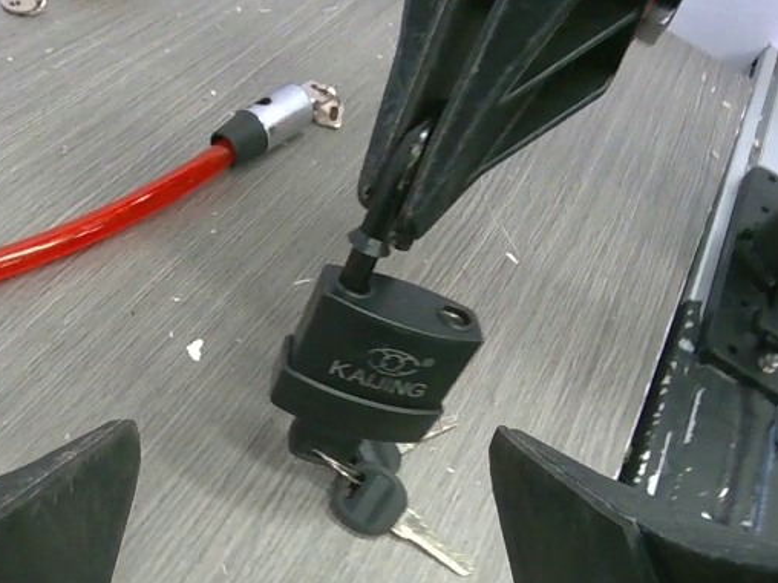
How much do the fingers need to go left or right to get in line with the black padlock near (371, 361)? right: 17 mm
